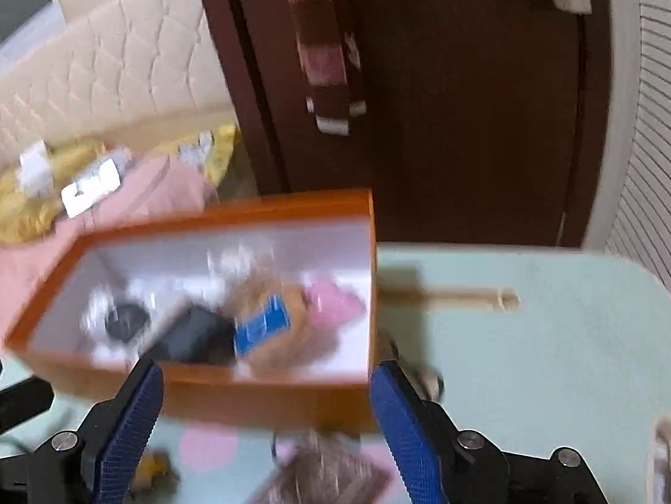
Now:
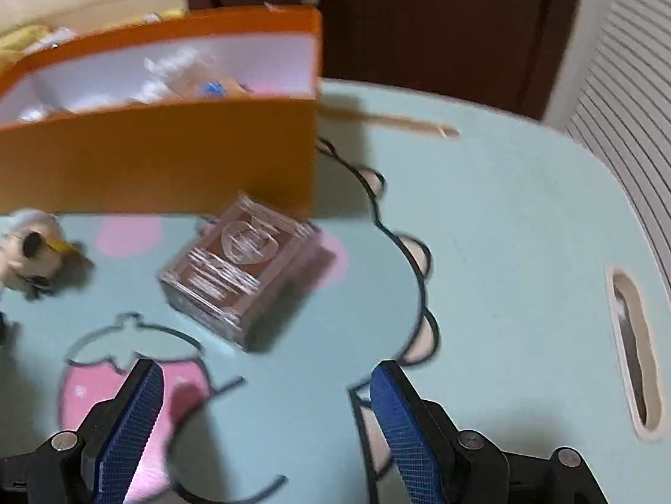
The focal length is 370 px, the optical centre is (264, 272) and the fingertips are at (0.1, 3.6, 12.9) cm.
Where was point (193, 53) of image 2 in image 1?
[254, 258]
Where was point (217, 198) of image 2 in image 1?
[288, 415]
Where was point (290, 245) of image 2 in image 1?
[351, 488]
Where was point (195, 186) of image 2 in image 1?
[266, 404]
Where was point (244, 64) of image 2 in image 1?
[303, 258]
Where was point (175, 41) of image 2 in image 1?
[235, 230]
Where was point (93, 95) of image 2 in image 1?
[159, 276]
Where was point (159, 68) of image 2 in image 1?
[221, 265]
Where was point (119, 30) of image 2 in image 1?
[179, 219]
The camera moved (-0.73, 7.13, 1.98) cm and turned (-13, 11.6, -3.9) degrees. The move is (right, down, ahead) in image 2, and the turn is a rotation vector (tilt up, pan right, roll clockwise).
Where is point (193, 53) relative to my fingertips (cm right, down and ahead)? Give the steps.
In image 1: (254, 258)
Lens distortion: too large to triangulate
Depth by eye ≈ 19.2 cm
Right of the camera ≈ -4.3 cm
Down from the camera ≈ -13.3 cm
From the fingertips = (right, down, depth) - fingertips = (-4.3, -13.3, 19.2) - (0.1, 3.6, 12.9) = (-4.4, -16.9, 6.3) cm
If I closed now, would that point be between the fingertips? no
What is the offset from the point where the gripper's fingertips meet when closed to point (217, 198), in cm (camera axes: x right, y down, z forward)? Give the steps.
In image 1: (288, 415)
Lens distortion: too large to triangulate
Depth by eye ≈ 17.0 cm
Right of the camera = (x - centre x) × depth / focal length = (217 - 264) × 17.0 / 370 = -2.2 cm
Down from the camera = (y - centre y) × depth / focal length = (198 - 272) × 17.0 / 370 = -3.4 cm
From the fingertips = (right, down, depth) - fingertips = (-2.2, -3.4, 17.0) - (0.1, 3.6, 12.9) = (-2.3, -7.0, 4.1) cm
If I closed now, would that point be between the fingertips? no
